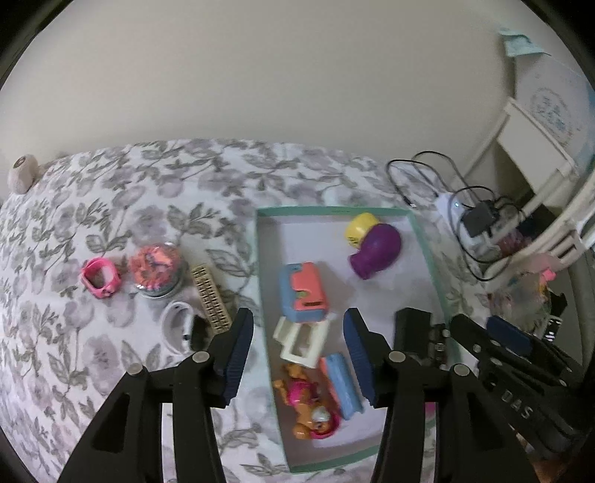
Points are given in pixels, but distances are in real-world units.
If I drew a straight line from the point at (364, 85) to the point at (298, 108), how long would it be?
13.2 cm
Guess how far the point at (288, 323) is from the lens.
20.8 cm
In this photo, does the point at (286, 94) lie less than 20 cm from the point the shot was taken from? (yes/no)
no
